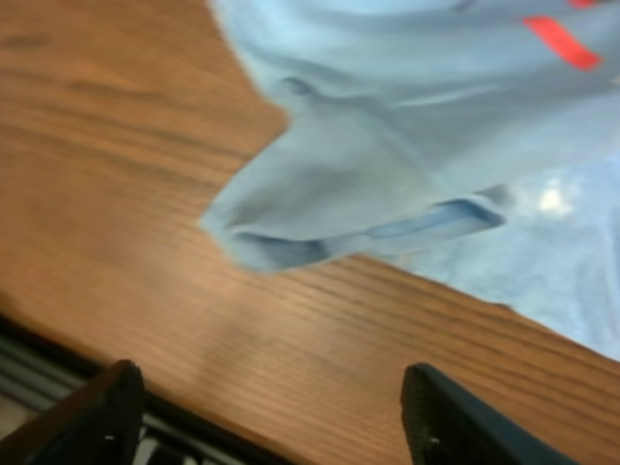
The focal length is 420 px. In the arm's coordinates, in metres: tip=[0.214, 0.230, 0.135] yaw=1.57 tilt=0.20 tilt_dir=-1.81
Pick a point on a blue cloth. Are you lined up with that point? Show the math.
Blue cloth: at (472, 160)
Spot straight below the gripper: (325, 199)
Gap right in the picture ≈ 0.071 m
Gap up in the picture ≈ 0.025 m
Picture right, in the arm's axes = (cos(yaw), sin(yaw)) = (cos(1.57), sin(1.57)) = (0.001, 1.000)
Picture up, in the arm's axes = (-sin(yaw), cos(yaw)) = (-1.000, 0.001)
Move = gap right · picture right + gap up · picture up = 0.071 · (0.001, 1.000) + 0.025 · (-1.000, 0.001) = (-0.025, 0.071) m
Goal = tip + move = (0.214, 0.230) + (-0.025, 0.071) = (0.189, 0.301) m
Length of the move = √((-0.025)² + 0.071²) = 0.075 m
Lined up (within 0.02 m)? 0.075 ≥ 0.02, so no
